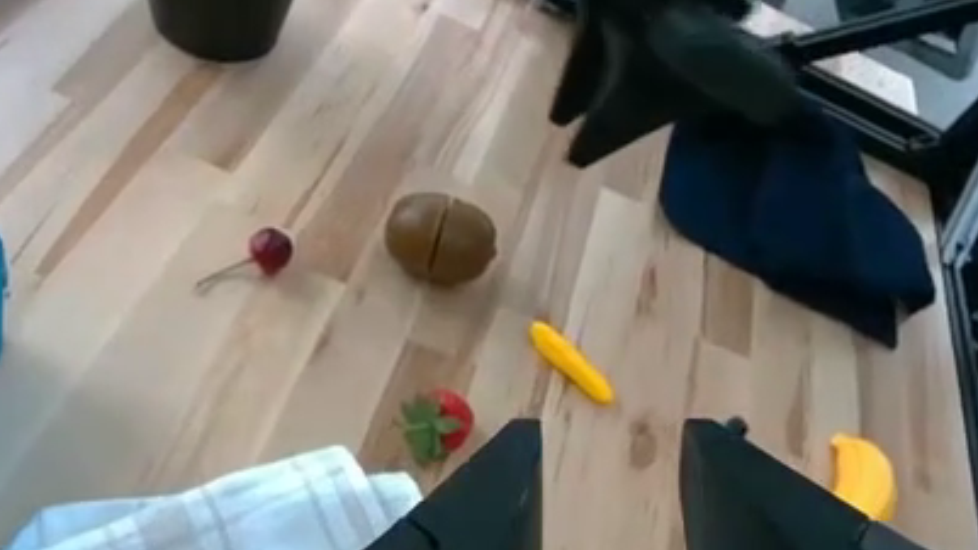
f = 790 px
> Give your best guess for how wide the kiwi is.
around 6.4 centimetres
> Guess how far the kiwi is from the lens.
around 45.6 centimetres
